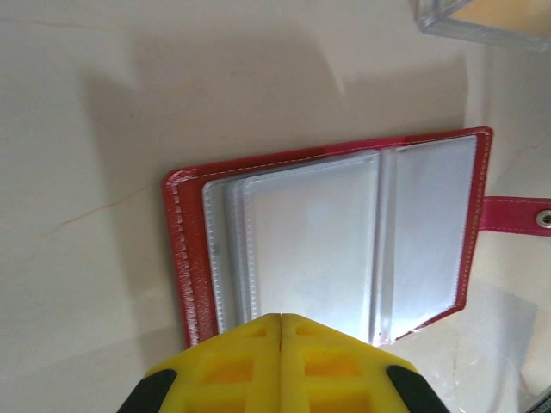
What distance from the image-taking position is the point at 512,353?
28.1cm

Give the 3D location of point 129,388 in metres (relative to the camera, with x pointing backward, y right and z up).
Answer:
(-0.111, -0.049, -0.061)

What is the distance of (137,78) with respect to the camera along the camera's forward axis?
0.295ft

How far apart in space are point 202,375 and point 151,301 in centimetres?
5.0

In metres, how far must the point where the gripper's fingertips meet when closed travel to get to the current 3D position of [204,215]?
0.04

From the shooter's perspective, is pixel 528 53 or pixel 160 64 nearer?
pixel 160 64

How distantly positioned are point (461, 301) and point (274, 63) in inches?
6.66

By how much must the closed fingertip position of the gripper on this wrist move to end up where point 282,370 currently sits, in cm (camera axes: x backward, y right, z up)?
(3.0, 0.0, 0.4)

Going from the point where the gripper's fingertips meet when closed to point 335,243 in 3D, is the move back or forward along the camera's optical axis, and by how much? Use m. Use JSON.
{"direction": "forward", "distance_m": 0.032}

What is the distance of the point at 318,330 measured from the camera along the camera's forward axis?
0.261 ft

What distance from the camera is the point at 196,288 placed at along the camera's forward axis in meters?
0.11

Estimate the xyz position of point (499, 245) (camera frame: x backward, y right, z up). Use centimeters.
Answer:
(-22.0, 14.7, -2.6)

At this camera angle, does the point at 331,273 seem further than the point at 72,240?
Yes

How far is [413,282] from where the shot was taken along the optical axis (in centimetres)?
16.6

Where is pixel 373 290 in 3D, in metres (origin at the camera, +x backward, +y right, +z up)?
(-0.146, 0.042, -0.036)

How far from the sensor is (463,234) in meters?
0.18

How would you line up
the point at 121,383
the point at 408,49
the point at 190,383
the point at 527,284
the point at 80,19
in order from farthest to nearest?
the point at 527,284, the point at 408,49, the point at 121,383, the point at 80,19, the point at 190,383

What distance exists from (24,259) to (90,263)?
0.01 metres

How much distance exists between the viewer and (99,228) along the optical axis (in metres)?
0.09

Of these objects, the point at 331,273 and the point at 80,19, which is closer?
the point at 80,19

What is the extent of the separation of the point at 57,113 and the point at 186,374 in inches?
2.71

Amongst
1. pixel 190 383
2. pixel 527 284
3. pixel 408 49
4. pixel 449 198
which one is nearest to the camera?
pixel 190 383

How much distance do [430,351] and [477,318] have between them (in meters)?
0.05

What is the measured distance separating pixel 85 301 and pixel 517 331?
1.042 ft

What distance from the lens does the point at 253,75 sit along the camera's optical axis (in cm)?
10.6

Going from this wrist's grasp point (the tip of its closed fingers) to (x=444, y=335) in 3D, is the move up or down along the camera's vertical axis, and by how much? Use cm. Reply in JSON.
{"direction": "down", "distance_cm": 4.7}

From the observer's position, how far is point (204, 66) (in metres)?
0.10
